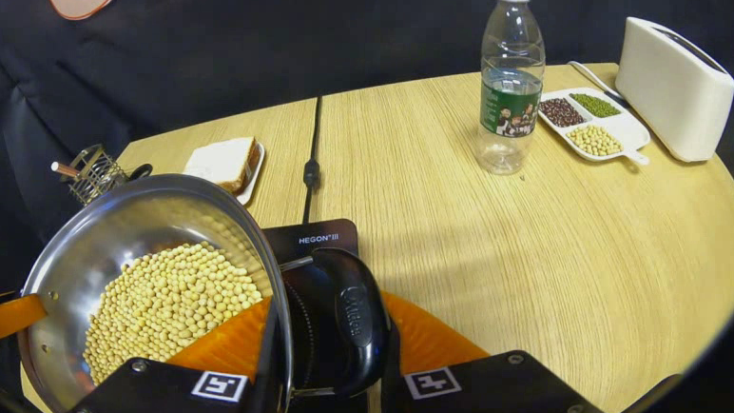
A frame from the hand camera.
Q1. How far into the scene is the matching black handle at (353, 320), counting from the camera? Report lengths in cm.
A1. 11.0

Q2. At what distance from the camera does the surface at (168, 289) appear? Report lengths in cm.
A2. 19.1

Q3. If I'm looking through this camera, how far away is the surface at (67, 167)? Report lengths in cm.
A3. 26.9

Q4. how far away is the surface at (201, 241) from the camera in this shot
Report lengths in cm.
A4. 21.3

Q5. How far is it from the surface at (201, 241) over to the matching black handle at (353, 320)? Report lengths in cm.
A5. 16.1

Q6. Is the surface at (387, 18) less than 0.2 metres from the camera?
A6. nope

